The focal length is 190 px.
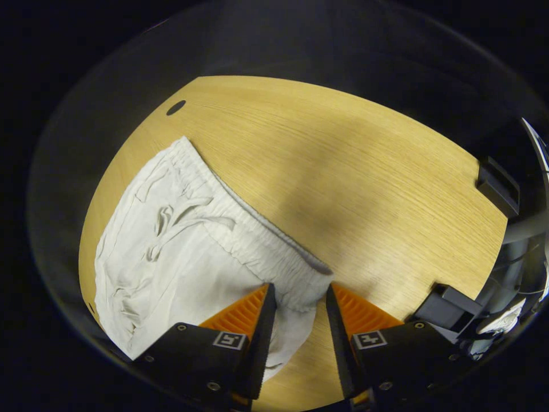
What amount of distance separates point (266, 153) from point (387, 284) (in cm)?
18.4

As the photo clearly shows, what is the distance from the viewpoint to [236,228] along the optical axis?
15.8cm

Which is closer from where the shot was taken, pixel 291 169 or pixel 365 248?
pixel 365 248

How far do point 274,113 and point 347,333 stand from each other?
0.261 metres

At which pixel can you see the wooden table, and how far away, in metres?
(365,188), 0.149 metres

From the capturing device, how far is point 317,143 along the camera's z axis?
0.179m

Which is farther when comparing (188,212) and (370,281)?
(188,212)

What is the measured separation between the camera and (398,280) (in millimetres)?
114

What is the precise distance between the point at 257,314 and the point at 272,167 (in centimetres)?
14.7

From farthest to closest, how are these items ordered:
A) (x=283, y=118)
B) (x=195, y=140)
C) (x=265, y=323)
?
1. (x=195, y=140)
2. (x=283, y=118)
3. (x=265, y=323)

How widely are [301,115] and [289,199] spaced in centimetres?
12.7

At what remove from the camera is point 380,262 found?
124mm

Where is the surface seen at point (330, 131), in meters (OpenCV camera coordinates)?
(0.060, -0.094, 0.180)

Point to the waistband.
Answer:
(274,252)

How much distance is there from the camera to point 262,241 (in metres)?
0.149

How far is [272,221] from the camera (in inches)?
6.31

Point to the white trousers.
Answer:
(182, 252)

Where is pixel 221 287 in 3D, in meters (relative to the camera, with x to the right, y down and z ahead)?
(-0.047, 0.078, 0.139)

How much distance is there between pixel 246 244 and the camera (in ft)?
0.493

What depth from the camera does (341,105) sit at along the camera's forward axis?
0.193 metres
